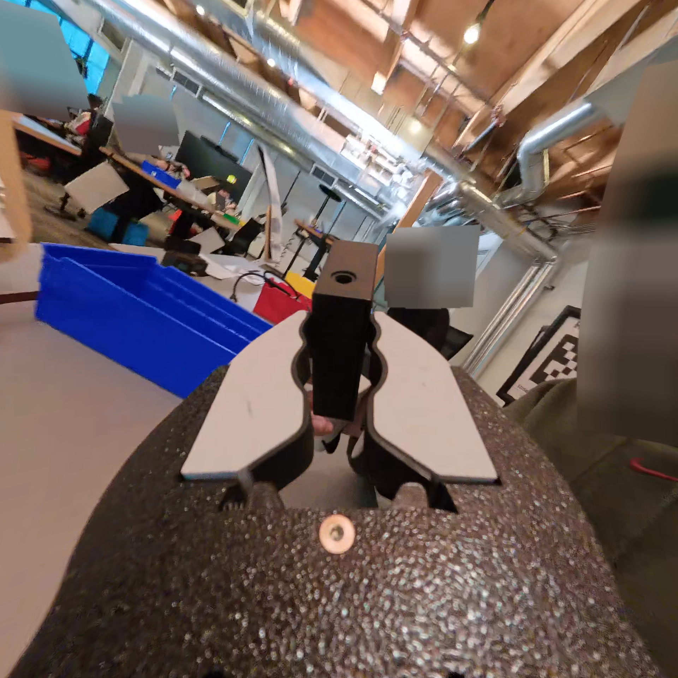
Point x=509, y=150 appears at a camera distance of 3.70 metres.
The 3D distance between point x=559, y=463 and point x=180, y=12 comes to 7.63 metres.
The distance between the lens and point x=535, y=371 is 0.78 metres.
